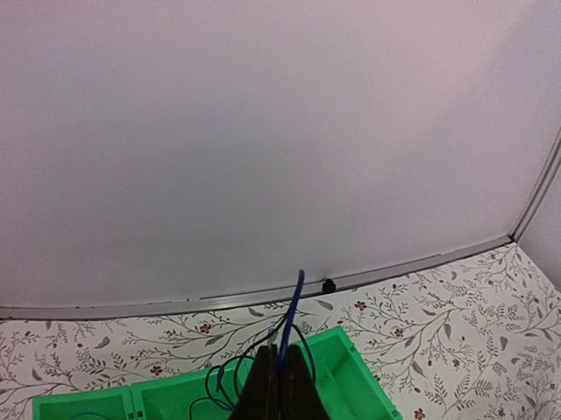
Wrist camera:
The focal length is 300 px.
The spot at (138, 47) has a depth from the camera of 225 mm.
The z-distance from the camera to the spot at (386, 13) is 257 mm.
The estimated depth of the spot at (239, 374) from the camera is 267 mm.
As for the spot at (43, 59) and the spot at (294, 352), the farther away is the spot at (43, 59).
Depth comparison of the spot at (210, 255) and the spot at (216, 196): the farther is the spot at (210, 255).
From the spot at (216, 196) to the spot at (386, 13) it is 282 mm.
